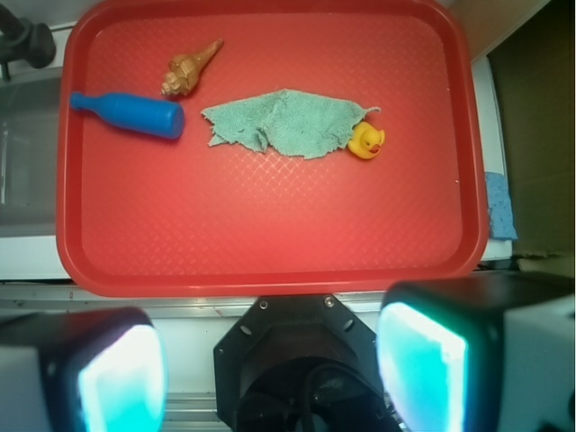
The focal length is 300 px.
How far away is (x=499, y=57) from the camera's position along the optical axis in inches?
11.51

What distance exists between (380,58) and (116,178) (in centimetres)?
29.5

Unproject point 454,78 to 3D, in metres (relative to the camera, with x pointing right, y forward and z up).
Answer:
(0.191, 0.299, 0.150)

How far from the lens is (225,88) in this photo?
0.962ft

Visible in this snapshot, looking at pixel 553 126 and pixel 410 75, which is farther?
pixel 410 75

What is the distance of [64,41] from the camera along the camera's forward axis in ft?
0.977

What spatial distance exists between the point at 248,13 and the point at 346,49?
109 mm

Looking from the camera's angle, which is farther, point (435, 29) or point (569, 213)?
point (435, 29)

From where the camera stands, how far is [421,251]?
0.955ft

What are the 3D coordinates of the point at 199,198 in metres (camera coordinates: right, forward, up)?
(-0.072, 0.287, 0.021)

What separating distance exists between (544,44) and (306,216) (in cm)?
27.3

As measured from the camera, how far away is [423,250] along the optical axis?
29.1 cm

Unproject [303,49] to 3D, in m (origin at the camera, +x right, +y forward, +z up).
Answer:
(0.031, 0.299, 0.175)

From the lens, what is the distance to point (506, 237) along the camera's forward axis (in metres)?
0.294

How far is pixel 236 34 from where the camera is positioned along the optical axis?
297 millimetres

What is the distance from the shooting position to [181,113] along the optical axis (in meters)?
0.276

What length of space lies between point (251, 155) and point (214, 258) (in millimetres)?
106

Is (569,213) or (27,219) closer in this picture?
(569,213)

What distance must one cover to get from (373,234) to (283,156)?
0.382 ft

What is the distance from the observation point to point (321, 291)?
0.274 m

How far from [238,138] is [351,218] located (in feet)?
0.444
